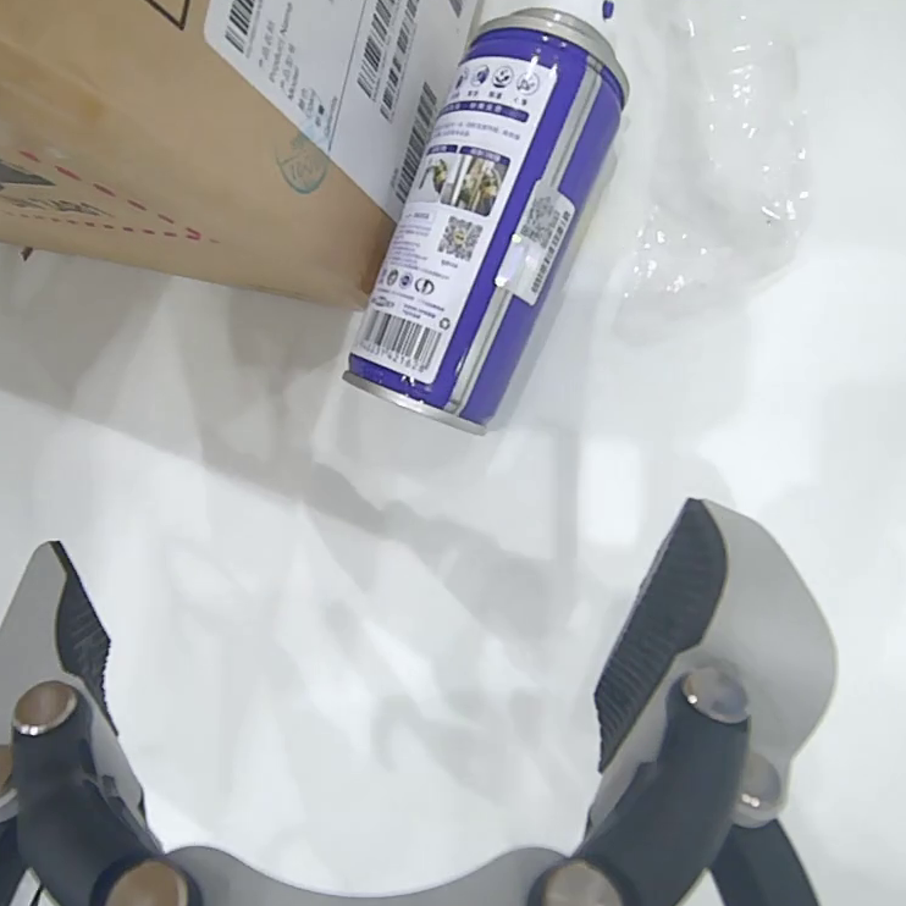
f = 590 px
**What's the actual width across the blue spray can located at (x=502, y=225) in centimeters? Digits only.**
5

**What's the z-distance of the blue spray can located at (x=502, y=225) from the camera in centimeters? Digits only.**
14

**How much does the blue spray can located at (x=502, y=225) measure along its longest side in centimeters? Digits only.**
11

